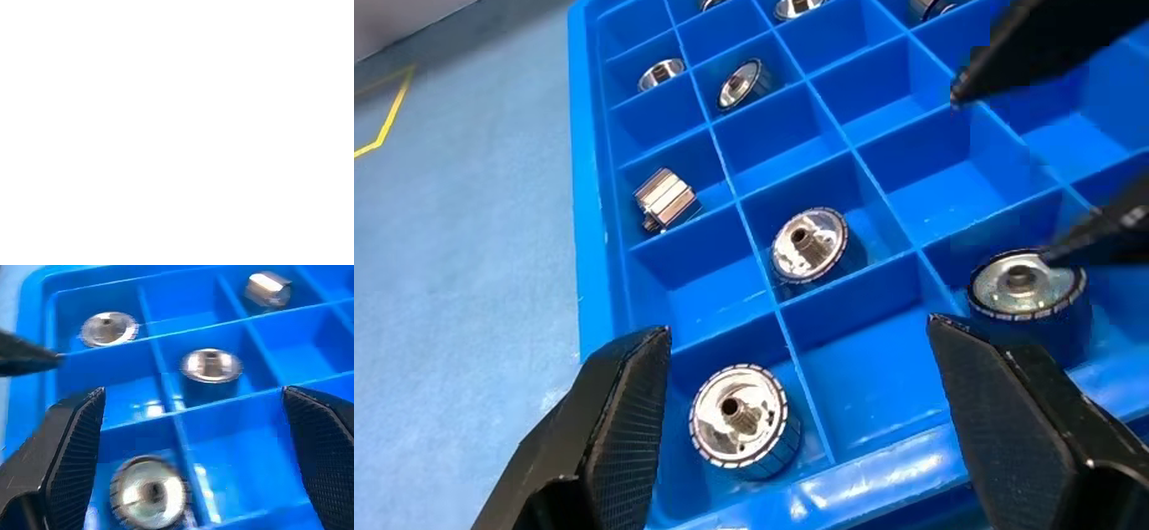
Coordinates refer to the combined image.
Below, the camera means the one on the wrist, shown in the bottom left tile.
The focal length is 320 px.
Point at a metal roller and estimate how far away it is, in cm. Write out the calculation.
Location: (148, 496)
Edge pixels: (120, 468), (176, 524)
Size in the image = sqrt((176 - 120)^2 + (524 - 468)^2) = 79 px
Actual size: about 3.5 cm
Depth = focal length * actual size / size in the image = 320 * 3.5 / 79 = 14.2 cm
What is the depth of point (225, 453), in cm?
16.8
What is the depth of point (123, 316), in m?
0.199
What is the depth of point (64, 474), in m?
0.067
